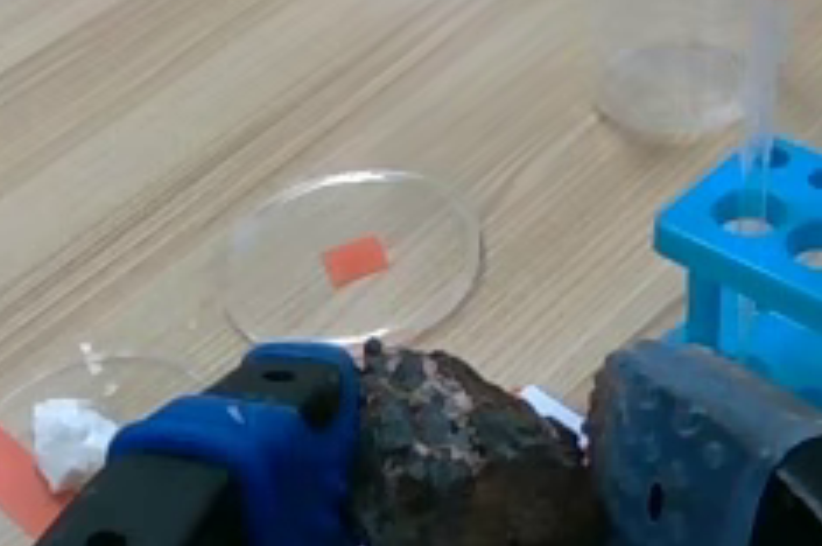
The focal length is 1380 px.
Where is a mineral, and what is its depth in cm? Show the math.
Pixel: (473, 495)
Edges: (350, 503), (599, 510)
Apparent size = √((599 − 350)² + (510 − 503)²) = 249 px
Real size ≈ 2.4 cm
Distance from the camera = focal length × real size / apparent size = 1380 × 2.4 / 249 = 13.3 cm
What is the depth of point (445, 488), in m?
0.13
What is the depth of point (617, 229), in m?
0.47
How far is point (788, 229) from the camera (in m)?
0.35
